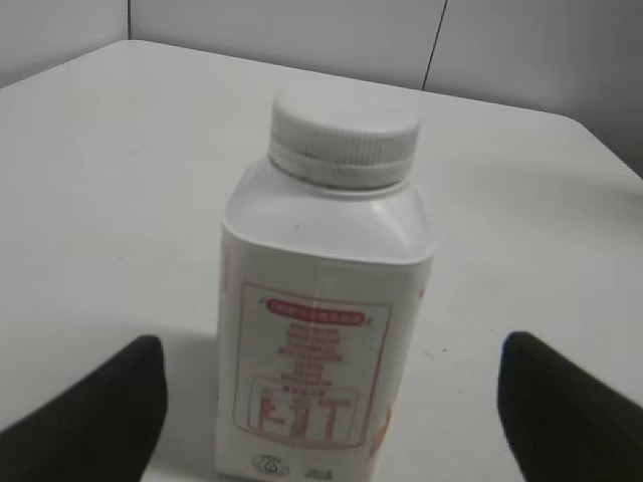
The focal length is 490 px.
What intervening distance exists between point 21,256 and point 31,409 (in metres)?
0.10

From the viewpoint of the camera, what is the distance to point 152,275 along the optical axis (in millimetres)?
245

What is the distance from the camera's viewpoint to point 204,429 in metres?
0.18

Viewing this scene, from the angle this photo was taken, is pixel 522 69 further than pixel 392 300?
Yes

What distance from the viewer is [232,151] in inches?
15.16

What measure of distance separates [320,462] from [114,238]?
6.73 inches

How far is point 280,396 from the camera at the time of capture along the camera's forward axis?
0.469 ft

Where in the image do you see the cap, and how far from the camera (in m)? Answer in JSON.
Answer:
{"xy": [344, 136], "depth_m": 0.119}

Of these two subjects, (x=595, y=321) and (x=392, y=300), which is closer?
(x=392, y=300)

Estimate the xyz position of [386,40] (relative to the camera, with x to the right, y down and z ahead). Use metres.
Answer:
(0.081, -0.230, 0.620)

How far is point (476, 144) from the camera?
48.6 cm

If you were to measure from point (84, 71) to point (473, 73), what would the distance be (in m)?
0.45

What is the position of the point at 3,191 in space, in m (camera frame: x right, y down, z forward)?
(-0.184, -0.019, 0.289)

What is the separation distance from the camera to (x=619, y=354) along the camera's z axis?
25.0cm

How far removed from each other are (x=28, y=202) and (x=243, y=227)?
0.22 metres

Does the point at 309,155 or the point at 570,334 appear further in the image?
the point at 570,334

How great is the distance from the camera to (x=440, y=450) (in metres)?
0.19

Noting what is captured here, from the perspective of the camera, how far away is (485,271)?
0.30 m

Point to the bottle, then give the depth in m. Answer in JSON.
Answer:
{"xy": [322, 331], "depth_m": 0.131}
